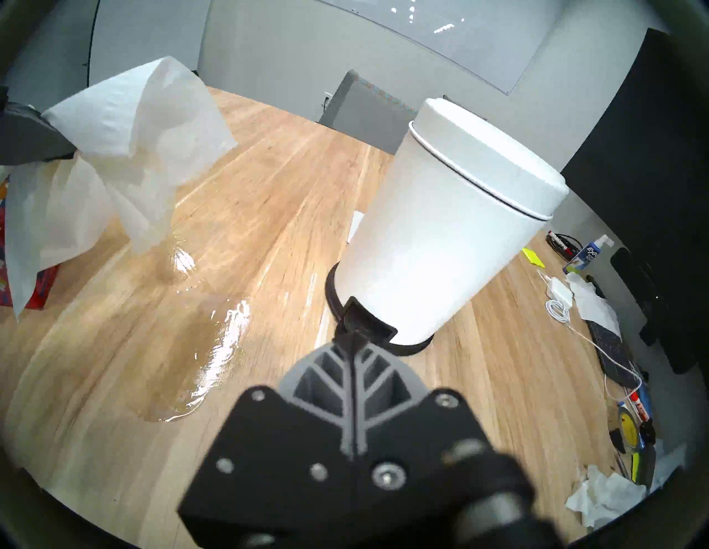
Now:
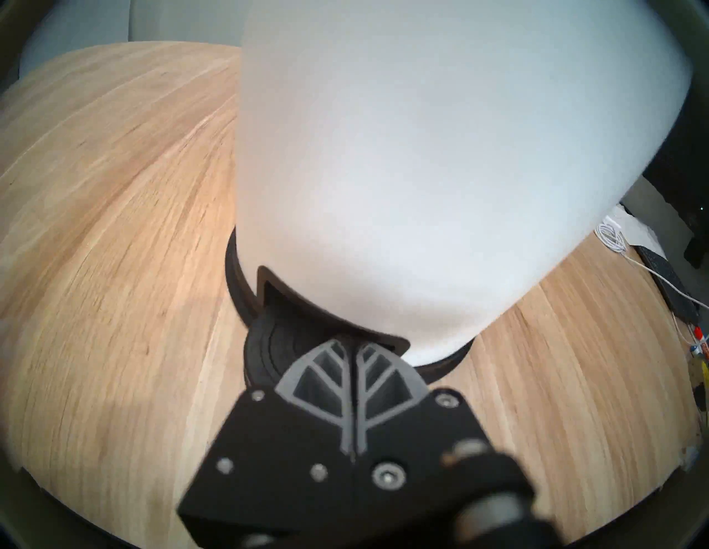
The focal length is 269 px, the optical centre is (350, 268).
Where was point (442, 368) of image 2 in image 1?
[409, 350]
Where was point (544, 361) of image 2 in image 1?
[465, 365]
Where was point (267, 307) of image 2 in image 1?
[349, 310]
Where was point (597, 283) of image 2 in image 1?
[525, 338]
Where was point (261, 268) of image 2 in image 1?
[352, 297]
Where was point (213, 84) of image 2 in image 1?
[303, 167]
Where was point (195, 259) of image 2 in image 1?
[313, 286]
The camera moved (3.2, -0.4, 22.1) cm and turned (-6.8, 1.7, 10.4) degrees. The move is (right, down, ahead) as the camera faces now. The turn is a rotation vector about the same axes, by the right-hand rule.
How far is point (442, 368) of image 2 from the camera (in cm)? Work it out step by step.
In image 1: (409, 350)
Lens distortion: small
Corrected for the turn = (409, 350) rotated by (6.8, -1.7, -10.4) degrees = (410, 305)
Disparity in y = 305 − 368 = -63 px
Pixels from centre = 305 − 268 = 37 px
Depth = (focal length × move down − pixels from centre × move ahead) ÷ disparity = (269 × (-0.4) − 37 × 22.1) ÷ (-63) = (-107.6 − 817.7) ÷ (-63) = -925.3 ÷ (-63) = 14.7 cm
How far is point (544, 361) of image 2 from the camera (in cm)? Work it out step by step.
In image 1: (465, 365)
Lens distortion: too large to triangulate
Depth ≈ 18.4 cm
